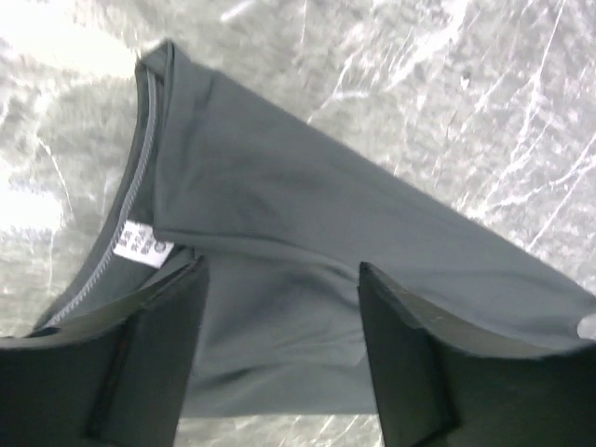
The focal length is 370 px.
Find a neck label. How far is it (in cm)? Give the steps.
Location: (142, 244)
Opposite edges: (121, 235), (168, 255)
Apparent span = sqrt((168 - 121)**2 + (255 - 235)**2) = 51 px
Actual span ~ 2.9 cm
Depth = focal length * actual span / apparent span = 370 * 2.9 / 51 = 21.0 cm
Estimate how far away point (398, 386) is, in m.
0.09
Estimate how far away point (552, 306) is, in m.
0.45
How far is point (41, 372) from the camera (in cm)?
5.4
